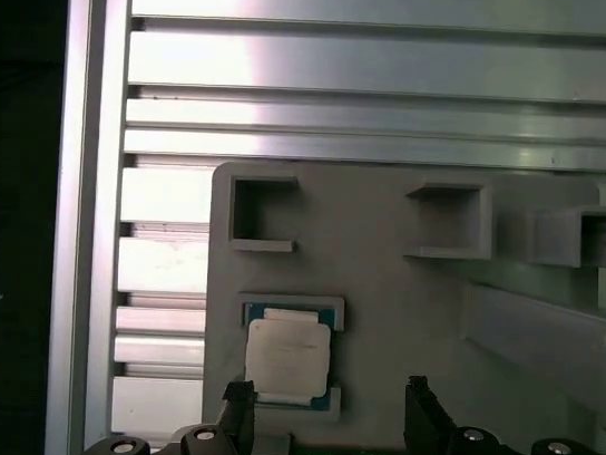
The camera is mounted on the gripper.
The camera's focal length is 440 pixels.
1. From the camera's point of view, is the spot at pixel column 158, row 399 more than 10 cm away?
yes
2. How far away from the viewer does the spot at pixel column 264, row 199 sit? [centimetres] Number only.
24.7
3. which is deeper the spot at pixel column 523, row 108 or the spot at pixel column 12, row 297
spot at pixel column 12, row 297
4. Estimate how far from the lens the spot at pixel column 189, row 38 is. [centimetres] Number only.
25.6
